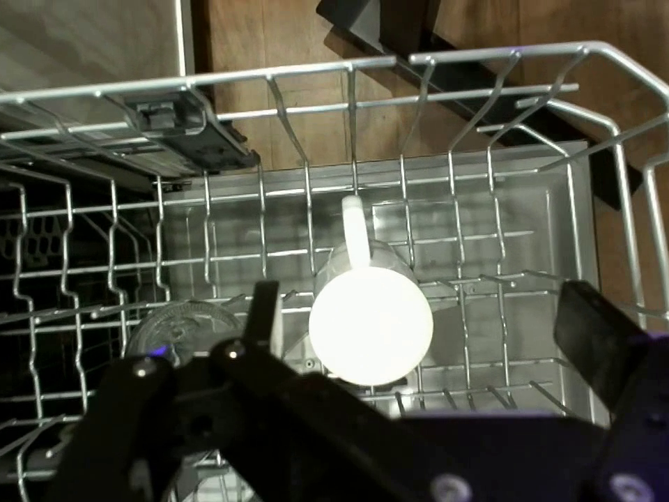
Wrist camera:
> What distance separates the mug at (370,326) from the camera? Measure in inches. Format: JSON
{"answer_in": 13.3}
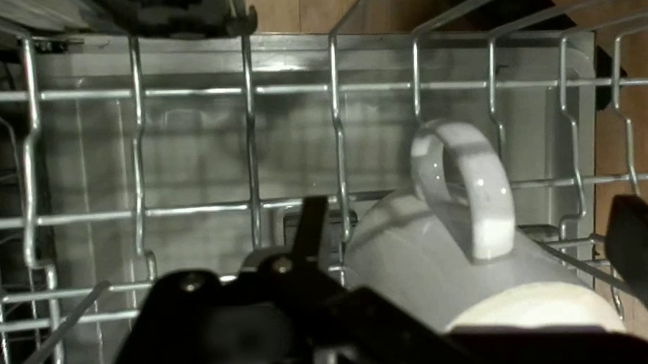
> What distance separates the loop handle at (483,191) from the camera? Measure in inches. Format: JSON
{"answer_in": 6.5}
